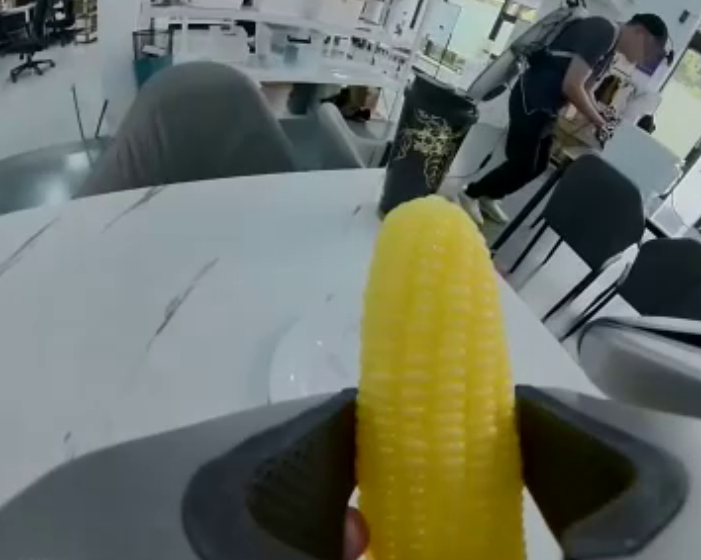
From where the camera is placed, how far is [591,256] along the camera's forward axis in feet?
3.262

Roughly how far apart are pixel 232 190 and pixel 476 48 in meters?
5.955

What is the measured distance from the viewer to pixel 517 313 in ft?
1.101

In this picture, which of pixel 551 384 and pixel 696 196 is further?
pixel 696 196

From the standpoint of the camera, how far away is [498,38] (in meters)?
3.724

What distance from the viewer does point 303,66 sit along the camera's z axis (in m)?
2.002

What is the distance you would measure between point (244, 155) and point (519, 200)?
217.1cm

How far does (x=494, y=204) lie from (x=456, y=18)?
15.537 feet

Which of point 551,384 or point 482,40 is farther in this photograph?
point 482,40

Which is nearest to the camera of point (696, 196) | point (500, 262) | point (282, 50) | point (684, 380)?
point (684, 380)

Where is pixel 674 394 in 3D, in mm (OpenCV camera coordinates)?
(106, 45, 62)

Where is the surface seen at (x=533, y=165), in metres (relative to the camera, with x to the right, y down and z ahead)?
(0.968, -0.622, 1.328)

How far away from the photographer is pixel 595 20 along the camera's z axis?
2.253 feet

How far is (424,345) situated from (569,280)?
2.066 m

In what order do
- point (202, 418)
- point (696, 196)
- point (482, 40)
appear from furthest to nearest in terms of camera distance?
point (482, 40), point (696, 196), point (202, 418)

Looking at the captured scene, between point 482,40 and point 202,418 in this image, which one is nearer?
point 202,418

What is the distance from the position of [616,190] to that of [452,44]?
5624 millimetres

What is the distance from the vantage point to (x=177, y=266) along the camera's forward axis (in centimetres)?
30.2

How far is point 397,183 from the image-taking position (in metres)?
0.343

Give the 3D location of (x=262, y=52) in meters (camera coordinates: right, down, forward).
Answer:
(-0.751, -1.644, 1.908)

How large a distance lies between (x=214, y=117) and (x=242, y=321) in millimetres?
537

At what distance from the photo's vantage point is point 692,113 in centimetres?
186.8

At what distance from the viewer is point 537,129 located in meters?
1.167
